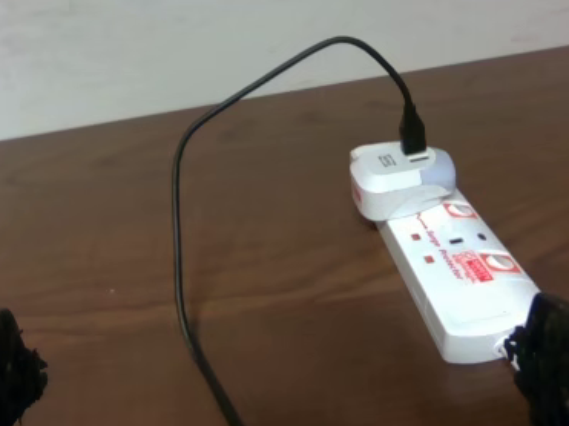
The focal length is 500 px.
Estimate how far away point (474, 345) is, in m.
0.257
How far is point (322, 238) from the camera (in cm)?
37.0
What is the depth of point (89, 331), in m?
0.325
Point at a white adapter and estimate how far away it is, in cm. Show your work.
Location: (399, 183)
Edges: (351, 185), (455, 173)
Size in pixels = √((455 - 351)² + (185 - 173)²) = 105 px
Real size ≈ 7.0 cm
Distance = focal length · real size / size in pixels = 500 · 7.0 / 105 = 33.3 cm
